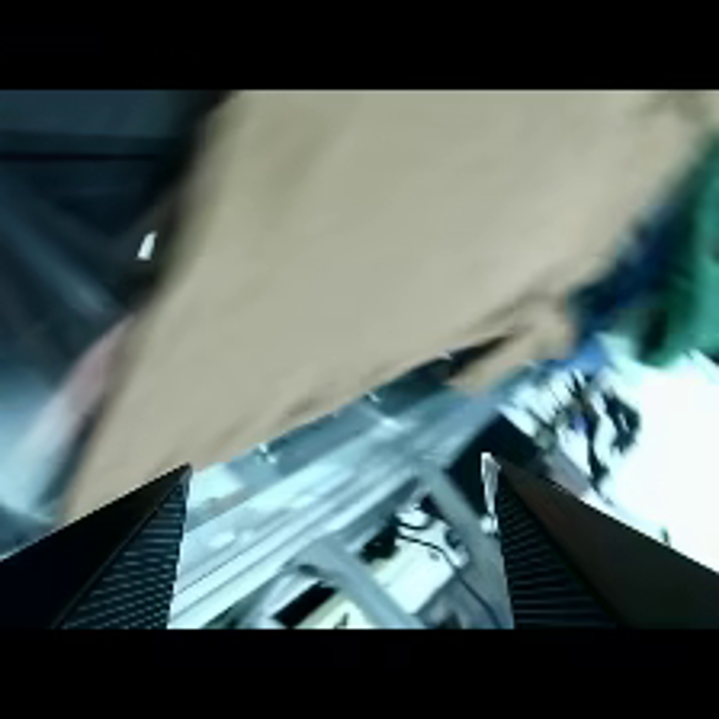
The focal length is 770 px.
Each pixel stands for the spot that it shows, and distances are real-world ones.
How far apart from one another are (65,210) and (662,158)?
19.73 inches

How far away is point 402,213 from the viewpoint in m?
0.313

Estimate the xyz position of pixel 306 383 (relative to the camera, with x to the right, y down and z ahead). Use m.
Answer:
(-0.014, 0.006, 0.367)

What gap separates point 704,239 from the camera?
867mm

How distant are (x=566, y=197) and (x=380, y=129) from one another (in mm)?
241

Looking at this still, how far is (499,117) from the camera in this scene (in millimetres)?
318

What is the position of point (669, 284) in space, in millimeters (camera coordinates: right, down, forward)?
(396, -104, 913)

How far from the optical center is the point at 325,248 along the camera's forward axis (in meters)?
0.288

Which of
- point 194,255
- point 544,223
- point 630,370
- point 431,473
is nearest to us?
point 194,255

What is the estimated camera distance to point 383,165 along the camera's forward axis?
276 millimetres

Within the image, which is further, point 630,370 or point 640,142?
point 630,370

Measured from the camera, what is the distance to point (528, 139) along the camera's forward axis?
1.170 ft

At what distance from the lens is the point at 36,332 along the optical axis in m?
0.242

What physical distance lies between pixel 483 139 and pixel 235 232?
0.431 feet

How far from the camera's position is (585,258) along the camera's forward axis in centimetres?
62.7

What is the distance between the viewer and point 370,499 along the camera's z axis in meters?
0.647

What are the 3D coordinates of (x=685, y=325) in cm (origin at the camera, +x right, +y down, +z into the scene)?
(41.8, -5.5, 92.0)

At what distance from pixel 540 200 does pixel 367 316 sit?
0.141m

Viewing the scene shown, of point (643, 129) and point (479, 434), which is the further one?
point (479, 434)

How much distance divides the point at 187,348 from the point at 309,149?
8.2 centimetres

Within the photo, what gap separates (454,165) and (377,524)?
0.549 m

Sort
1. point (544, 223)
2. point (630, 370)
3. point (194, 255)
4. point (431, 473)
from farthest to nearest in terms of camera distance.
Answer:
point (630, 370) > point (431, 473) > point (544, 223) > point (194, 255)

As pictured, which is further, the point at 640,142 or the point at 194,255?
the point at 640,142
